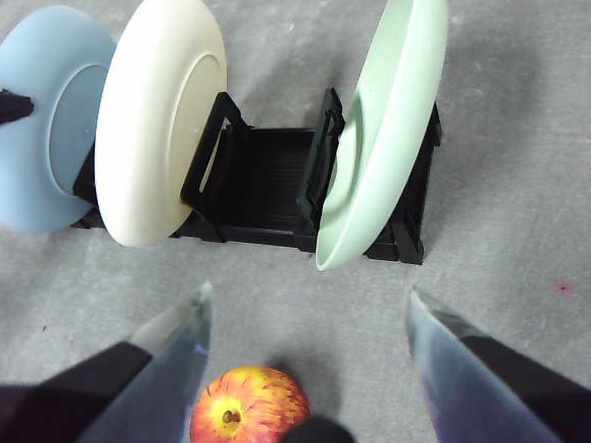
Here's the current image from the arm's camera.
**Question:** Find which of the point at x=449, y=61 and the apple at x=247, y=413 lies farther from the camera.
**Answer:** point at x=449, y=61

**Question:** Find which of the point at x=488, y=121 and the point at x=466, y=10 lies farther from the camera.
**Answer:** point at x=466, y=10

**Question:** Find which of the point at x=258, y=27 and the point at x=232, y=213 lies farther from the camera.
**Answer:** point at x=258, y=27

